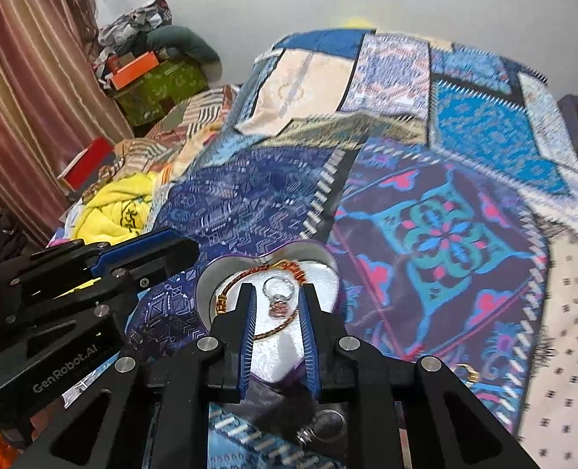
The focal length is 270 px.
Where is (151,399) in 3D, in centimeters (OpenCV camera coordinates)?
(-4.1, 5.1, 6.3)

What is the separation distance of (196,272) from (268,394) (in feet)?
0.41

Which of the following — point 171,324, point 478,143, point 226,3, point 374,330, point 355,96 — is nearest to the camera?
point 374,330

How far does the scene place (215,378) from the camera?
0.222ft

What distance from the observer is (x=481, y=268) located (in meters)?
0.16

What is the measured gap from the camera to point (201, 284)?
0.18 meters

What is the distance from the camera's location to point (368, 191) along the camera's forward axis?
21.9 cm

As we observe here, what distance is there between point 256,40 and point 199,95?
616 millimetres

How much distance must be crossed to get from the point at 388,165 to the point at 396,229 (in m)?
0.07

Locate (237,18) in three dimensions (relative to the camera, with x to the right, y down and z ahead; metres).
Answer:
(-0.264, -1.202, 1.115)

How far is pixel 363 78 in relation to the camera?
0.48 meters

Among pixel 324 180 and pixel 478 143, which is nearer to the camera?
pixel 324 180

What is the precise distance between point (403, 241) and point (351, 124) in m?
0.22

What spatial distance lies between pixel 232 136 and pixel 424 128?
292 mm

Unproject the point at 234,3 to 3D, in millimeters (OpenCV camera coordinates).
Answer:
(-273, -1261, 1038)

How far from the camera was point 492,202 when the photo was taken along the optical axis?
0.19 meters

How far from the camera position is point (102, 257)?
12.5 cm

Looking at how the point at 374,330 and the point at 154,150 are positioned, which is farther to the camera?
the point at 154,150

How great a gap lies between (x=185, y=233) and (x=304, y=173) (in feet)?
0.42

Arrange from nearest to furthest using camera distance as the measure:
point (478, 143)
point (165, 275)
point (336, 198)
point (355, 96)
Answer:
1. point (165, 275)
2. point (336, 198)
3. point (478, 143)
4. point (355, 96)

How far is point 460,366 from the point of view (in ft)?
0.47

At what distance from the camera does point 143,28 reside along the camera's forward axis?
1.03 metres

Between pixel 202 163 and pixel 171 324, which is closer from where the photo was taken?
pixel 171 324
